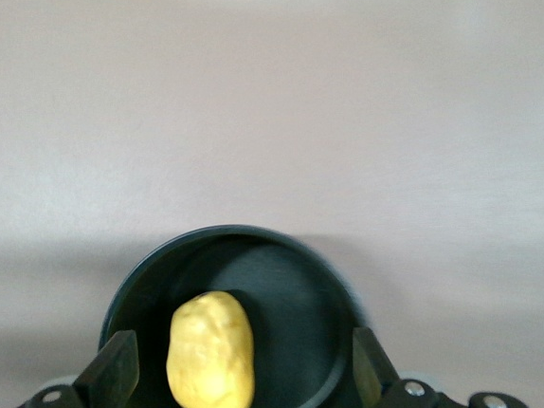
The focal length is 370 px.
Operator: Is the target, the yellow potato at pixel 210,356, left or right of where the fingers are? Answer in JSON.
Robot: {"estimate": "left"}
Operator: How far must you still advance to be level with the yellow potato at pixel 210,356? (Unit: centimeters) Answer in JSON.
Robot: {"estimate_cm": 6.7}
